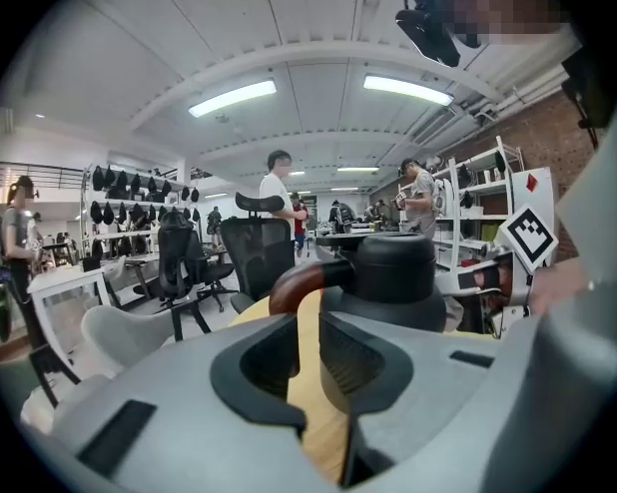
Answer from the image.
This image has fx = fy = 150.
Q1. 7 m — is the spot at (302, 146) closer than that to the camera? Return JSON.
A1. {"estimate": true}

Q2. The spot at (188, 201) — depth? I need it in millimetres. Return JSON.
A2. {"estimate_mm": 2432}

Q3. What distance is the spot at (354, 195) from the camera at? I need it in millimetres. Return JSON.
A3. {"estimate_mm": 5025}

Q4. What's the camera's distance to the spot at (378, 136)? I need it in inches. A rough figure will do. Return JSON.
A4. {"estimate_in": 107}

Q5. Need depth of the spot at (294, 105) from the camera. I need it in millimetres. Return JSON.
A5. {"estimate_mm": 1902}

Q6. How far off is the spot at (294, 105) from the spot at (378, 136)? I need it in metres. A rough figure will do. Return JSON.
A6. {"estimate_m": 2.00}

